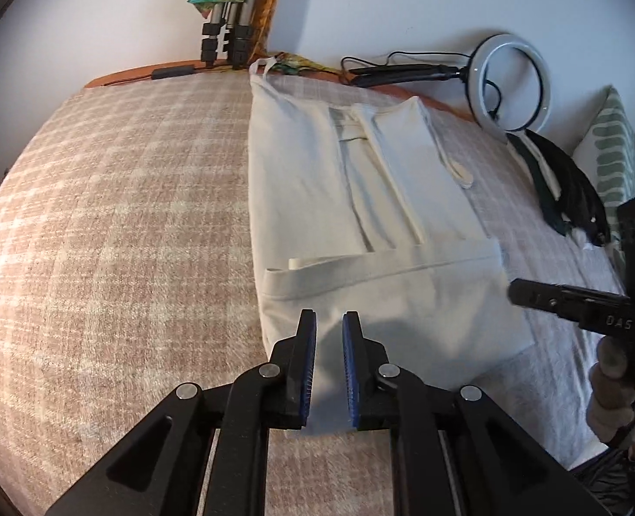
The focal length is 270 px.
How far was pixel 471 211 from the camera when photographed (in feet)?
0.81

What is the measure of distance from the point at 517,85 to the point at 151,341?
0.72 m

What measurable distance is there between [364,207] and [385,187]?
0.04 m

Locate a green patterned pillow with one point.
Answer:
[613,150]

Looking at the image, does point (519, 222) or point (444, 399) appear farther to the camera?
point (519, 222)

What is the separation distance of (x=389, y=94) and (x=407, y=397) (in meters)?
0.46

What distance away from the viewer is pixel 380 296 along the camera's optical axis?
0.16 metres

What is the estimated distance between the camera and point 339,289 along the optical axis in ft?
0.53

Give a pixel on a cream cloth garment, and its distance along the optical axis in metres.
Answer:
[370, 219], 0.205 metres

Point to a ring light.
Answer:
(513, 84)

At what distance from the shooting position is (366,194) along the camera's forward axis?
0.22 m

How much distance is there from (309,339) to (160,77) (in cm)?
43.7

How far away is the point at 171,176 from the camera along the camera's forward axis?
196 mm

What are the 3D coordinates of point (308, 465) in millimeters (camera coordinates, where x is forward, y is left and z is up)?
(116, 6, -114)

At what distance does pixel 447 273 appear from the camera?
0.18 m

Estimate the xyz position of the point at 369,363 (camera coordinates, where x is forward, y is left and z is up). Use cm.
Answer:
(8.4, -1.7, -3.5)

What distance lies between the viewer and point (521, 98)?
394mm

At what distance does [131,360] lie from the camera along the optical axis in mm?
123

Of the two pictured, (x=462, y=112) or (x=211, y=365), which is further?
(x=462, y=112)

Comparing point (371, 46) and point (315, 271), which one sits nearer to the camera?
point (315, 271)

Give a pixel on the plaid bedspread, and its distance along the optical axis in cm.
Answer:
(123, 219), 16.7 cm
